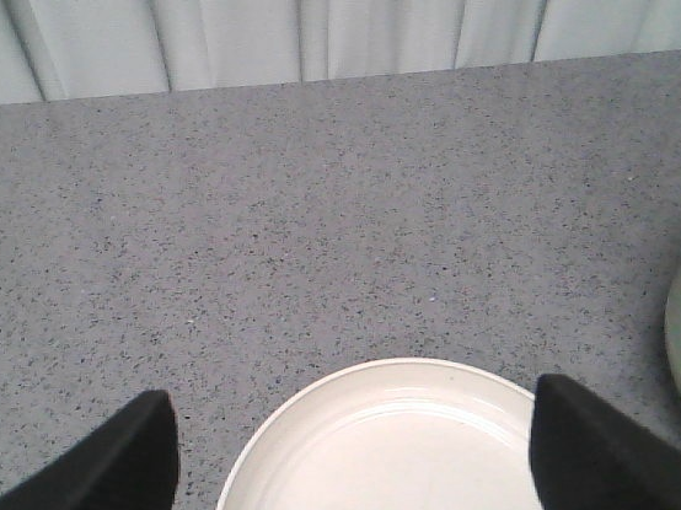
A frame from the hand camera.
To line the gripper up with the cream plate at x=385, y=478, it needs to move 2.0 centimeters right.
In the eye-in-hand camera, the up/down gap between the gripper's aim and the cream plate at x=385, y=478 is 14.8 centimeters down.
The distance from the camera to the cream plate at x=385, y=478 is 31.9 centimeters.
